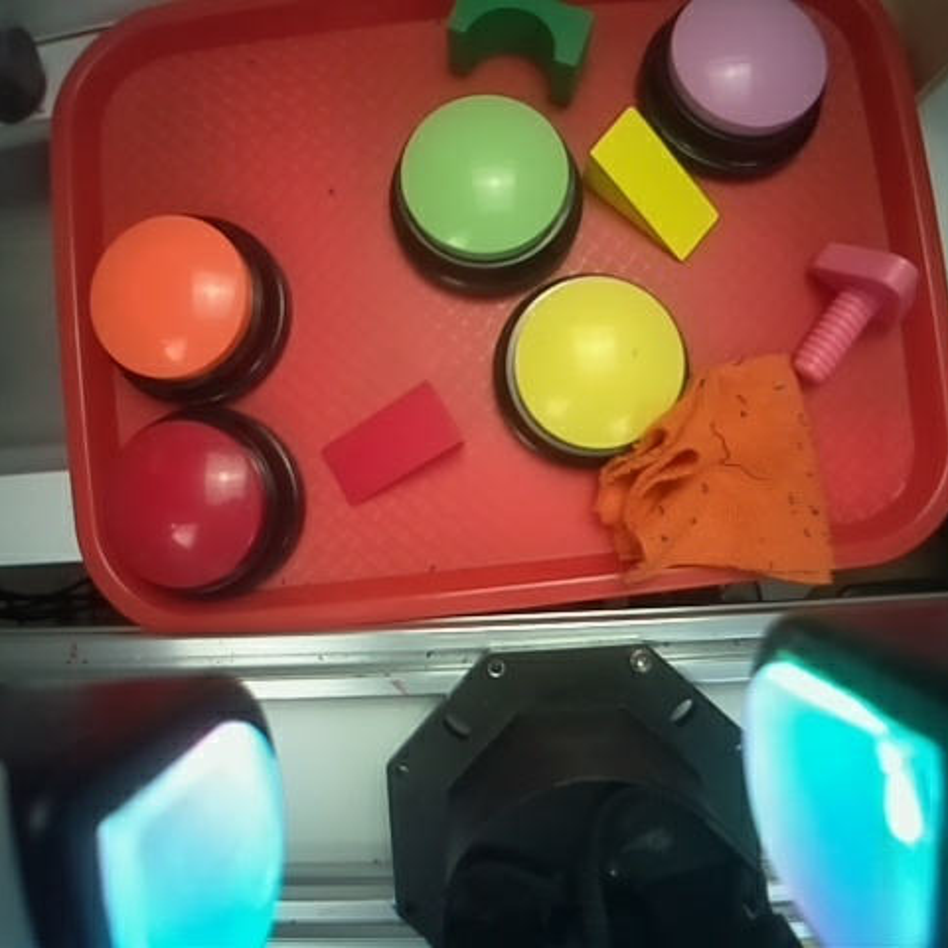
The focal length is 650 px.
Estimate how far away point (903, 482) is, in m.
0.306
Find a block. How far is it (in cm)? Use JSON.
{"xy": [394, 441], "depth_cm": 29.4}
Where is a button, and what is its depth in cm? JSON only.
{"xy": [192, 502], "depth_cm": 26.3}
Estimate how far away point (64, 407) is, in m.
0.287
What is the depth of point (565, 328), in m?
0.268
